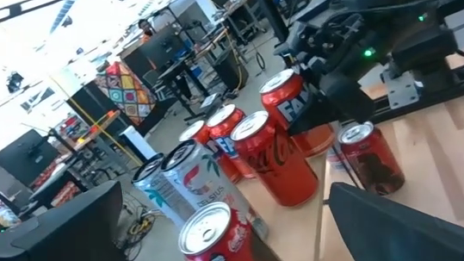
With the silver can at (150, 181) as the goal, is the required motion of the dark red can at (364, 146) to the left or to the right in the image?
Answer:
left
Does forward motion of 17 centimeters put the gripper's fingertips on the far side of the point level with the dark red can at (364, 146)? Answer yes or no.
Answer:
no
